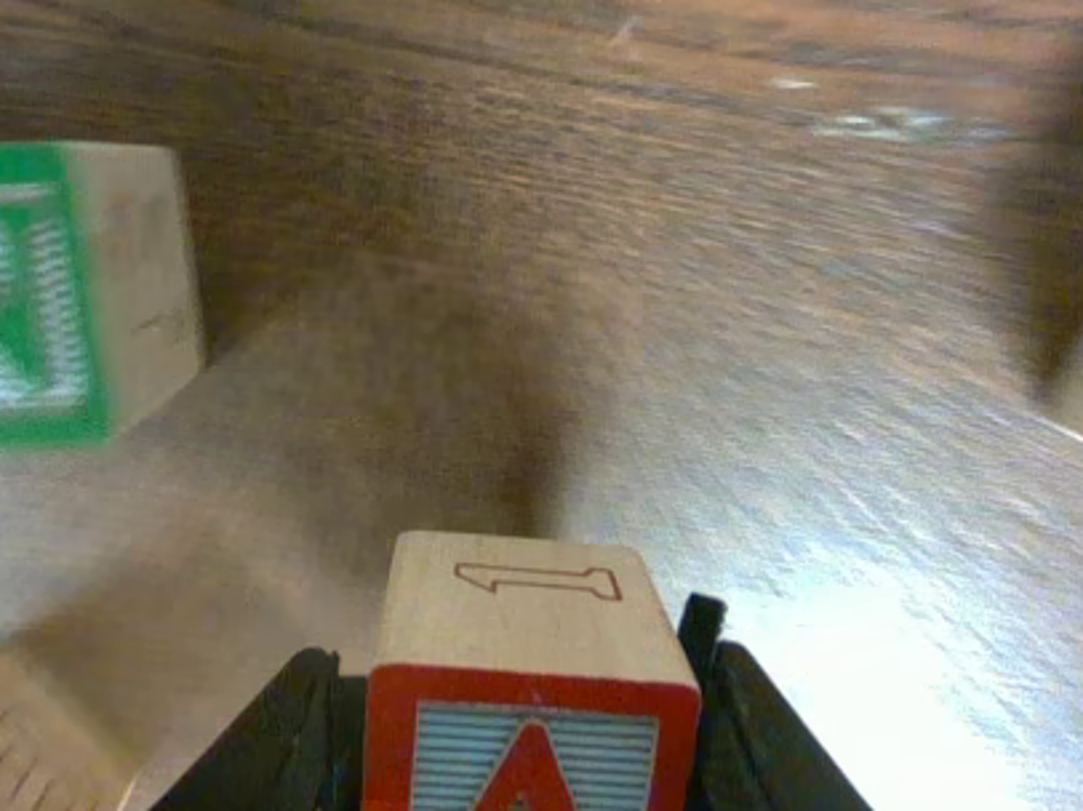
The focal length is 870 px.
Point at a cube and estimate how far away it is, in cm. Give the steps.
Position in the image: (534, 689)
Edge pixels: (368, 695), (698, 713)
Size in the image = √((698 - 368)² + (713 - 695)²) = 330 px
Actual size ≈ 2.8 cm
Distance = focal length × actual size / size in the image = 870 × 2.8 / 330 = 7.4 cm
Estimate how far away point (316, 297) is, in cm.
11.4
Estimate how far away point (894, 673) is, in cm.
12.8
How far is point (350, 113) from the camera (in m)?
0.11
